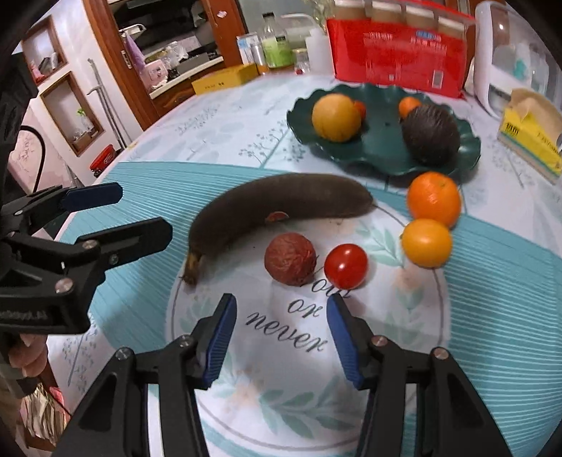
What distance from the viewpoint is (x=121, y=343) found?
0.134m

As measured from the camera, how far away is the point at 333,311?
0.097 meters

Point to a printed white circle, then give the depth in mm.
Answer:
[316,382], 101 mm

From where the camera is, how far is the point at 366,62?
311mm

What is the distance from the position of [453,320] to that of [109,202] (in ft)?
0.904

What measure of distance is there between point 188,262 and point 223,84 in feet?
1.832

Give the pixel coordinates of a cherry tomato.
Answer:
(345,266)

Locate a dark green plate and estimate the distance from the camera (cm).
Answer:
(374, 152), 20.2 cm

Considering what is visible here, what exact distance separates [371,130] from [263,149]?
131 mm

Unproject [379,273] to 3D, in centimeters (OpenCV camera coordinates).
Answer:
(6.5, 2.9, 13.3)

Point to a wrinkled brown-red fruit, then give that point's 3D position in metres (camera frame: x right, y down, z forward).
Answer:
[289,259], at (0.005, 0.017, 0.124)

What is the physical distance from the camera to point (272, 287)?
0.471 feet

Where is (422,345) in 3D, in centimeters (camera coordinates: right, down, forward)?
(8.5, 6.9, 9.8)

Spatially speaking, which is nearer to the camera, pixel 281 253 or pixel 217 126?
pixel 281 253

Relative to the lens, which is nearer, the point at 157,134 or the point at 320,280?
the point at 320,280

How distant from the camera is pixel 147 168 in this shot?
1.017ft

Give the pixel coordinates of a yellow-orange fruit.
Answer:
(336, 112)

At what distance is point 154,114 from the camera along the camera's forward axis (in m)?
1.026

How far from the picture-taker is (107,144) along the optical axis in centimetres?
105.1

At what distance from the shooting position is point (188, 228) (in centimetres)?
19.6

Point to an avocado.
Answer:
(430, 134)

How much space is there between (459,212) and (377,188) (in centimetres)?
7.6

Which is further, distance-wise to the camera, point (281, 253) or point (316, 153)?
point (316, 153)
